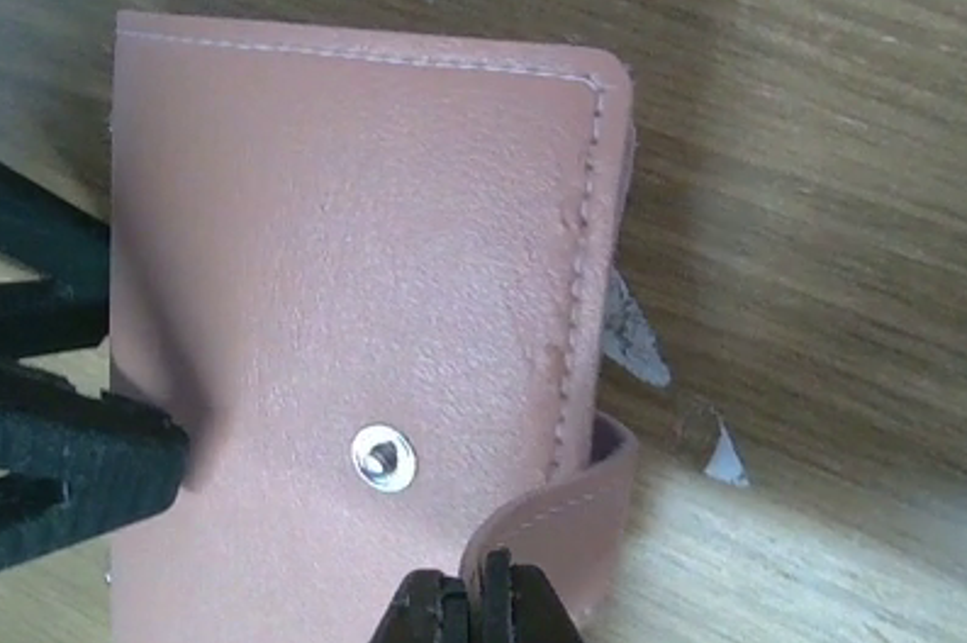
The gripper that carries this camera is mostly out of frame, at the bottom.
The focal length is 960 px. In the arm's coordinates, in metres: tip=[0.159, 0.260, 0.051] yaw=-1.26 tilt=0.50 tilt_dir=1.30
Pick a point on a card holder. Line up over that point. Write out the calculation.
Card holder: pixel (366, 217)
Where the gripper would land: (548, 536)
Gap right in the image ~ -0.024 m
Gap up in the image ~ 0.038 m
Image right, in the arm's axes = (cos(yaw), sin(yaw)) = (cos(-1.26), sin(-1.26)) = (0.306, -0.952)
Image up, in the arm's axes = (-sin(yaw), cos(yaw)) = (0.952, 0.306)
Move = gap right * image right + gap up * image up = -0.024 * (0.306, -0.952) + 0.038 * (0.952, 0.306) = (0.029, 0.034) m
Target = tip + move = (0.159, 0.260) + (0.029, 0.034) = (0.188, 0.294) m
Length of the move = sqrt(0.029**2 + 0.034**2) = 0.045 m
Lined up before the move (within 0.02 m)? 0.045 >= 0.02, so no
